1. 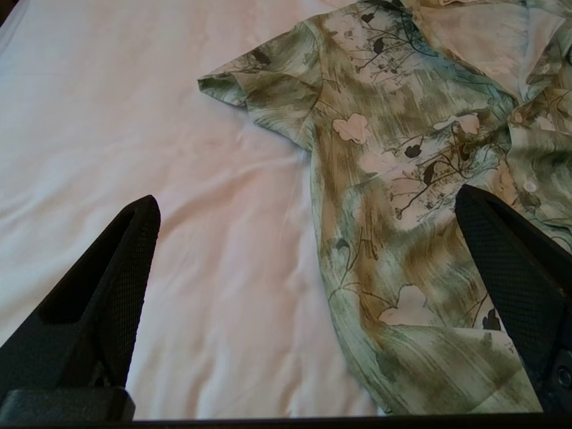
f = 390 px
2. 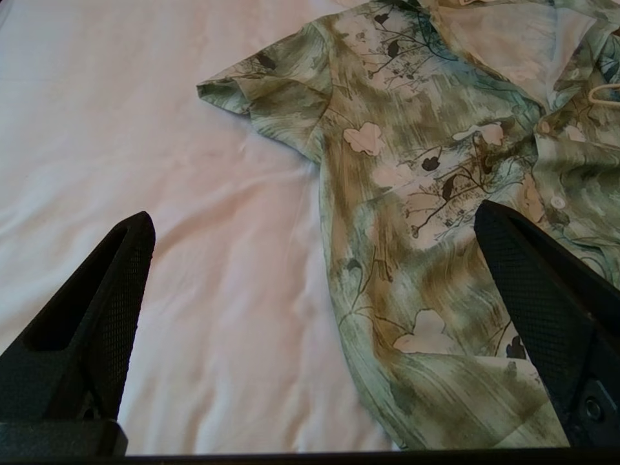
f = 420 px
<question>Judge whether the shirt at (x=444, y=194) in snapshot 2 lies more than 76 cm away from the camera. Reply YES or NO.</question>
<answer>NO</answer>
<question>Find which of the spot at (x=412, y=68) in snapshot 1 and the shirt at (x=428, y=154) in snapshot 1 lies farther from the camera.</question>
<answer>The spot at (x=412, y=68) in snapshot 1</answer>
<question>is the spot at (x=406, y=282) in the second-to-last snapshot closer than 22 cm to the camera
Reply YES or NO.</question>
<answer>NO</answer>
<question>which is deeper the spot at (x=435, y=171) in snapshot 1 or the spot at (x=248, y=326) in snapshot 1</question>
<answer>The spot at (x=435, y=171) in snapshot 1</answer>
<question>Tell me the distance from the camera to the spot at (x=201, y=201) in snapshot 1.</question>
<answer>35.4 cm</answer>
